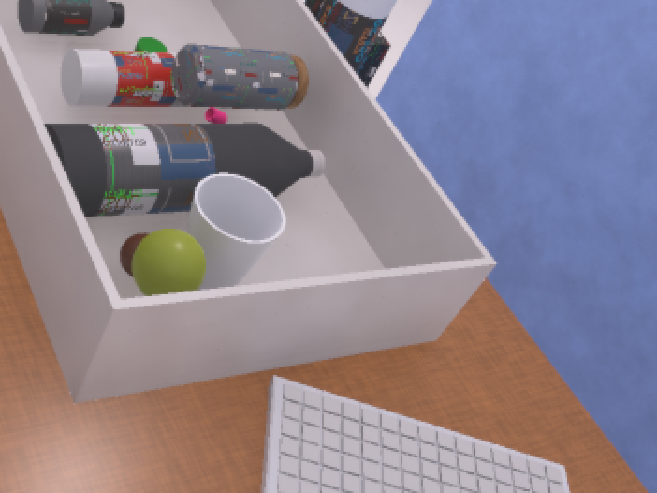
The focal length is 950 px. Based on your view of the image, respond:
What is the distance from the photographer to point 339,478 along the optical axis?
80.1cm

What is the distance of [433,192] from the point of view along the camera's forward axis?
97.4 centimetres

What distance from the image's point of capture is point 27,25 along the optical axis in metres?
1.05

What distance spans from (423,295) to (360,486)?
194 millimetres

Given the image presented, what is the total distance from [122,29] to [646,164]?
28.13 inches

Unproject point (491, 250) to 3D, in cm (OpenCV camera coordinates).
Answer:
(25.8, 0.6, 153.9)

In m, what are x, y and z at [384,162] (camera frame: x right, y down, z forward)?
(0.060, -0.091, 1.029)

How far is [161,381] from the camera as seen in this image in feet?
2.61

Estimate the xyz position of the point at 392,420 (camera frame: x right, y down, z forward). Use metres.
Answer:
(0.057, 0.158, 0.873)

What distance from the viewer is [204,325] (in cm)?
75.9

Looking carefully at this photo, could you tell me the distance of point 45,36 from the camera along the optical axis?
1.07 meters

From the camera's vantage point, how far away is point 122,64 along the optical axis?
3.274 ft

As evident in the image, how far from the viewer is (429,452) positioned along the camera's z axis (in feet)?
2.84

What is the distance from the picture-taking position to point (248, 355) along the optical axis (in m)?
0.83
